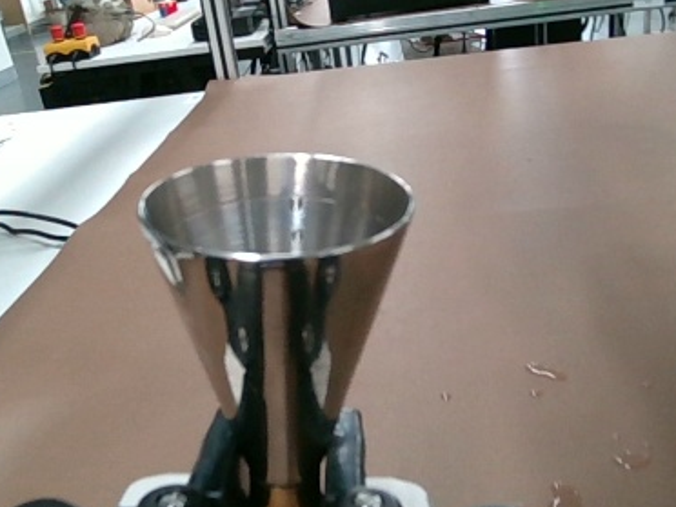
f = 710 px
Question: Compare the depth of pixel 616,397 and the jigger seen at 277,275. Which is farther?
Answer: pixel 616,397

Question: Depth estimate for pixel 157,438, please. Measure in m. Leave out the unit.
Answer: 0.474

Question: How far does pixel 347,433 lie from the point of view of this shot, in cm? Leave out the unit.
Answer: 15.4

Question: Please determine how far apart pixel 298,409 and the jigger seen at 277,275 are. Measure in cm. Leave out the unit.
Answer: 2.9

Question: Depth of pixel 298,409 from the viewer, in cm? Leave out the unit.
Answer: 11.9

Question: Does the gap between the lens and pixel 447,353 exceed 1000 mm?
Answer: no

